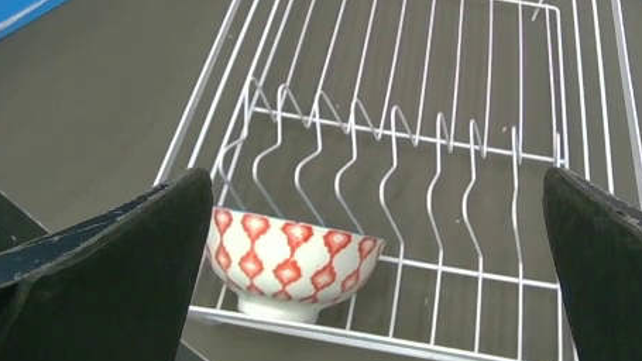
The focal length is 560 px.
How far left or right should I steer the arm to line up with the patterned bowl at pixel (288, 270)? Answer: I'd say 5.2 cm left.
How far left or right should I steer the arm to line up with the rack at pixel (395, 92)? Answer: I'd say 0.9 cm right.
In gripper-forward terms, how far away is the patterned bowl at pixel (288, 270) from the tips? Answer: 4.4 cm in the pointing direction.
Tell me whether the jaws would still fall short of the rack at pixel (395, 92) once pushed 52 cm along their axis. Write 1 for yes and 0 for no. Answer: 0
